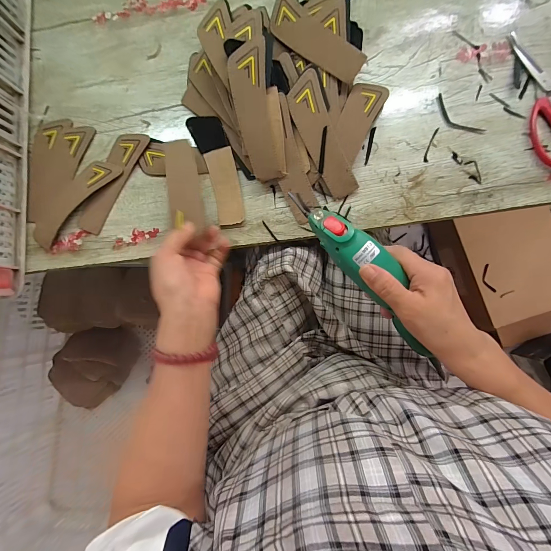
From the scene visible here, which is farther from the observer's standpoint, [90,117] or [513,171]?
[90,117]

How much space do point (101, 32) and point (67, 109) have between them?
128 millimetres

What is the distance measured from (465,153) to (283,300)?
311mm

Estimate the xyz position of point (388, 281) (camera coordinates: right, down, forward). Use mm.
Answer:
(102, 5, 262)

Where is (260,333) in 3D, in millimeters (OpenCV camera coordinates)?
(-20, 79, 396)

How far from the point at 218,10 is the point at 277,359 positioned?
0.445 m

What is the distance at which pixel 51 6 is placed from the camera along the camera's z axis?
455 millimetres

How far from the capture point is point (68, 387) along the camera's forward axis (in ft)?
2.227

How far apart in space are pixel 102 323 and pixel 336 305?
551 millimetres

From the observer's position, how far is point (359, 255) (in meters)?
0.275

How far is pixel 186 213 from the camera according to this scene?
0.348m

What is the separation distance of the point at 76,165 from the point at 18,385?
0.519m

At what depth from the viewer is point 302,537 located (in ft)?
0.469

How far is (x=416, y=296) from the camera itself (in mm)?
260

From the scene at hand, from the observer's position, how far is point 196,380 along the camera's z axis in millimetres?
293

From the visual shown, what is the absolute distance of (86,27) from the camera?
446 mm

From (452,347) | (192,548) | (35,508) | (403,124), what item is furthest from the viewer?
(35,508)

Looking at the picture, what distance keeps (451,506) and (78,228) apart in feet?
1.629

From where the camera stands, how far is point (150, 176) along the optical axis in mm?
414

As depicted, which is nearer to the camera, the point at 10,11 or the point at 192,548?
the point at 192,548

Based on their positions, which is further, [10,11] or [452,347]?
[10,11]

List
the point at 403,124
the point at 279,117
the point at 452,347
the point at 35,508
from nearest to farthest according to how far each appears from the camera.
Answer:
the point at 452,347, the point at 279,117, the point at 403,124, the point at 35,508

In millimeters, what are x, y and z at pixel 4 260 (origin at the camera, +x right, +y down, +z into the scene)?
(-366, -20, 393)
